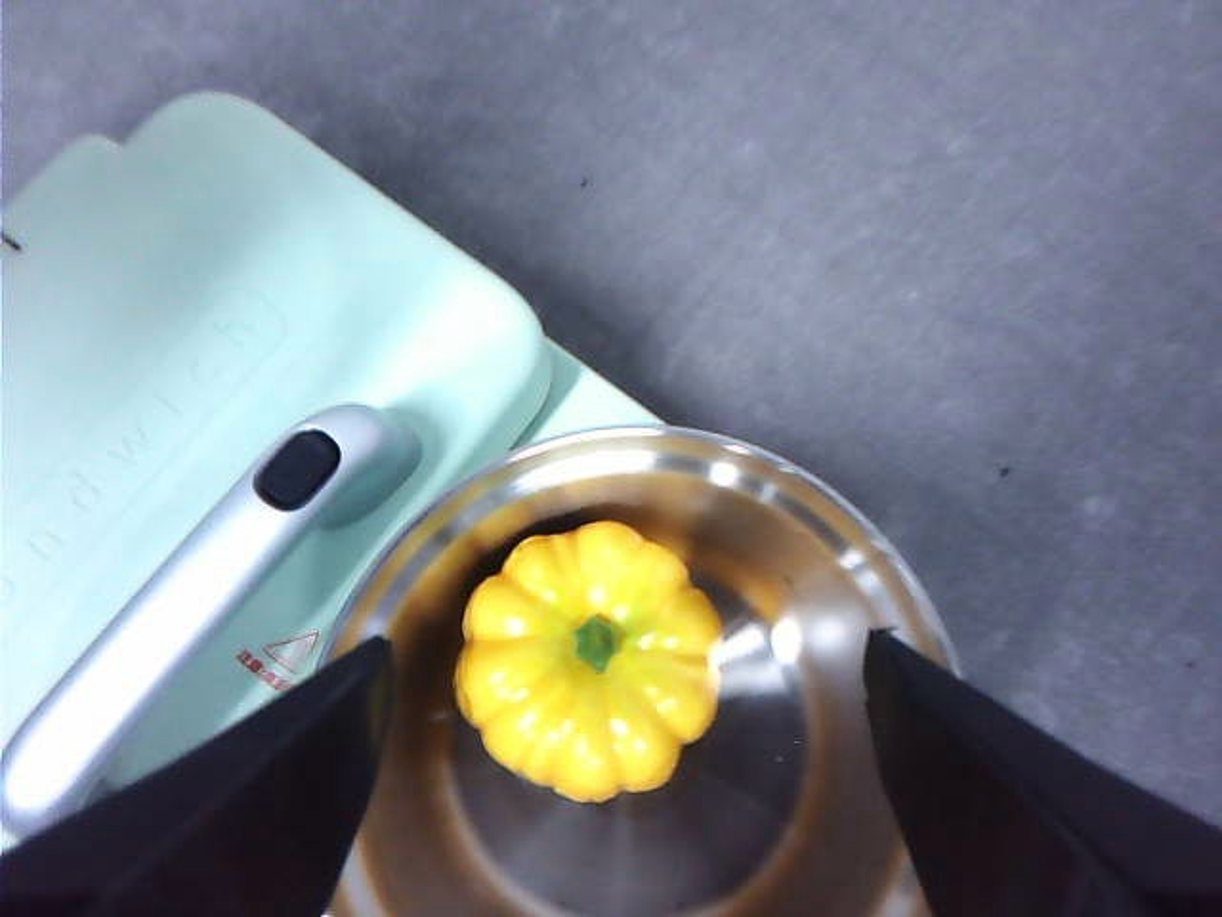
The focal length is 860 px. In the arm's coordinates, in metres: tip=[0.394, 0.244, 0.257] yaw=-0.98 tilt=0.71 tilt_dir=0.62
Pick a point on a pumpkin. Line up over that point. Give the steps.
Pumpkin: at (589, 656)
Going straight down, the gripper lands at: (635, 711)
Offset right in the image ≈ -0.014 m
Offset up in the image ≈ 0.014 m
Image right, in the arm's axes = (cos(yaw), sin(yaw)) = (cos(-0.98), sin(-0.98)) = (0.557, -0.830)
Image up, in the arm's axes = (-sin(yaw), cos(yaw)) = (0.830, 0.557)
Move = offset right × image right + offset up × image up = -0.014 × (0.557, -0.830) + 0.014 × (0.830, 0.557) = (0.004, 0.019) m
Goal = tip + move = (0.394, 0.244) + (0.004, 0.019) = (0.398, 0.263) m
Length of the move = √(0.004² + 0.019²) = 0.019 m
Lined up before the move (within 0.02 m)? 0.019 < 0.02, so yes
